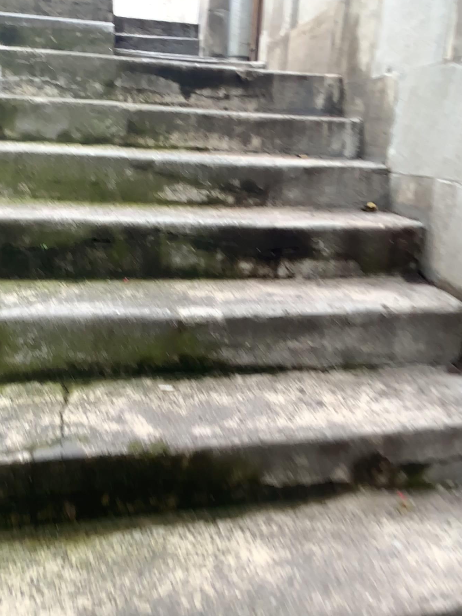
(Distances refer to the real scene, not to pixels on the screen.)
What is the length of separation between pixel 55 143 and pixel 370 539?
1593 mm

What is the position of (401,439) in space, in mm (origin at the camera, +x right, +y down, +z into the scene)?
(370, 287, 1202)

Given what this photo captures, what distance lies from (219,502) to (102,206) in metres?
0.96

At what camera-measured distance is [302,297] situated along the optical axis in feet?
4.84

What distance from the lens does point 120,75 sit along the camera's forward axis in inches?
90.8

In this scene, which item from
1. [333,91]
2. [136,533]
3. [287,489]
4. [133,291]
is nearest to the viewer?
[136,533]

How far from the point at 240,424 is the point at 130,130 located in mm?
1292

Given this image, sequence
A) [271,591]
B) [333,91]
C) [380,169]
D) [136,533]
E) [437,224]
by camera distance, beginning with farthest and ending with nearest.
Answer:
[333,91] > [380,169] > [437,224] > [136,533] > [271,591]

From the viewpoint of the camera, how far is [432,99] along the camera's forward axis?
1703mm

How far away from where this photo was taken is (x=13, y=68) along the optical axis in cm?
218

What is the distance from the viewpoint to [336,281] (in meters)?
1.64

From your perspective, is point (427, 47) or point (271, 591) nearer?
point (271, 591)

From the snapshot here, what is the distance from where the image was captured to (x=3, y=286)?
140 centimetres

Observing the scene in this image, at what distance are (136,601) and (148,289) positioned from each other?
29.8 inches

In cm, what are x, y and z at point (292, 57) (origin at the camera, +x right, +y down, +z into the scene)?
(33, -135, 300)

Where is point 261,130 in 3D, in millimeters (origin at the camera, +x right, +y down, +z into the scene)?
(116, -689, 2150)

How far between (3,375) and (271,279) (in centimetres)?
77

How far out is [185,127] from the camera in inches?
81.2

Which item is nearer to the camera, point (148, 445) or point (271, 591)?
point (271, 591)

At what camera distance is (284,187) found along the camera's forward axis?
191cm

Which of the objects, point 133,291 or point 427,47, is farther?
point 427,47

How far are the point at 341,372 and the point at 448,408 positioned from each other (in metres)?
0.27

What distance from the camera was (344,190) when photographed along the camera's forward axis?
1972 millimetres
